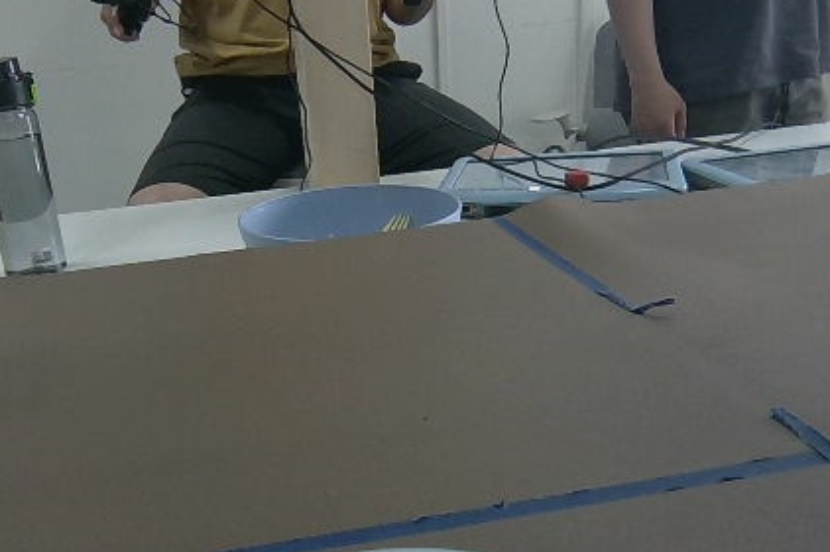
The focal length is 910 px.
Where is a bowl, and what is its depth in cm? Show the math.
Position in the image: (327, 213)
Edge pixels: (238, 223), (457, 199)
Size in pixels = √((457 − 238)² + (223 − 199)²) = 220 px
Actual size ≈ 19.8 cm
Distance = focal length × actual size / size in pixels = 910 × 19.8 / 220 = 81.9 cm
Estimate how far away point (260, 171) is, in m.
1.547
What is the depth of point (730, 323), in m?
0.488
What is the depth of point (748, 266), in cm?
56.8
